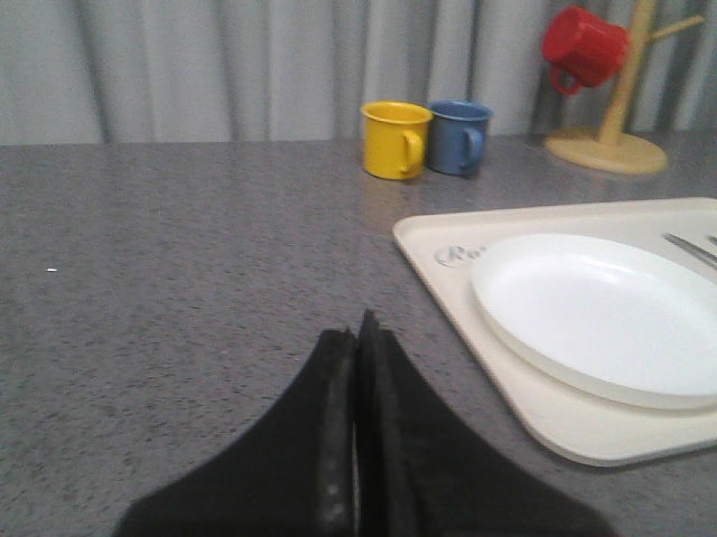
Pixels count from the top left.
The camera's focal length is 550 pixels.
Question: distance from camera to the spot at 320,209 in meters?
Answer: 0.530 m.

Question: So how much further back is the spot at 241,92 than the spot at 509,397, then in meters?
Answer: 0.364 m.

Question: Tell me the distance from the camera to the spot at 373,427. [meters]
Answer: 0.084 m.

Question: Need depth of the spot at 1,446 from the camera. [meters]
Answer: 0.270 m.

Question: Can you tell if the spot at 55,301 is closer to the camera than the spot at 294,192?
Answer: Yes.

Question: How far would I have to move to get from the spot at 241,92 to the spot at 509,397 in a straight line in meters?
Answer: 0.508 m.

